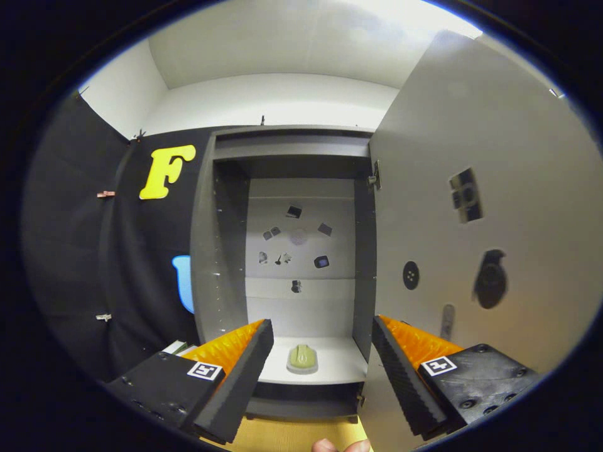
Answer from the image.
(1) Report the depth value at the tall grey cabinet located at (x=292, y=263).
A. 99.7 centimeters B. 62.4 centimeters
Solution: B. 62.4 centimeters
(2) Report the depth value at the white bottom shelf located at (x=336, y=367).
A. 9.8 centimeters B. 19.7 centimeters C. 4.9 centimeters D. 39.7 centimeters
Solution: D. 39.7 centimeters
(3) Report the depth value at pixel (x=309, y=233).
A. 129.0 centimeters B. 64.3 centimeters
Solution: B. 64.3 centimeters
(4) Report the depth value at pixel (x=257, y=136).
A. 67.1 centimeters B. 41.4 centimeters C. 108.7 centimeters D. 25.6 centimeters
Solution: B. 41.4 centimeters
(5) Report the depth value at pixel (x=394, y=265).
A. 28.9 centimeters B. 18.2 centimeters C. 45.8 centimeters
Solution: A. 28.9 centimeters
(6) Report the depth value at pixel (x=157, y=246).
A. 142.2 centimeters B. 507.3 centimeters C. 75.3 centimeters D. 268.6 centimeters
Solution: C. 75.3 centimeters
